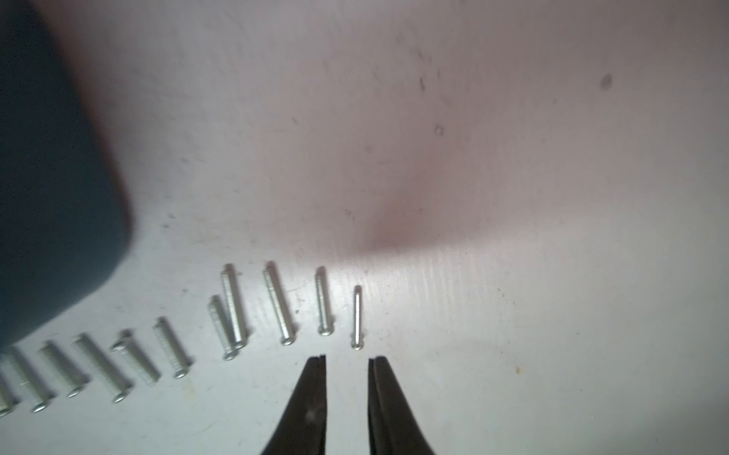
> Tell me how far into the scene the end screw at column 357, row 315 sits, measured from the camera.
Estimated at 6.0 inches.
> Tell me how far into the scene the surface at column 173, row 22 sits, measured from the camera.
Estimated at 4.4 inches.
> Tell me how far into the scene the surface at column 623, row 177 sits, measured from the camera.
Estimated at 5.3 inches.
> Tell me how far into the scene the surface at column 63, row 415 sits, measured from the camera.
Estimated at 6.7 inches.
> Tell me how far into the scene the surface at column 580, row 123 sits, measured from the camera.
Estimated at 5.0 inches.
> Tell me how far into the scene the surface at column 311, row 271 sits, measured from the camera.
Estimated at 5.7 inches.
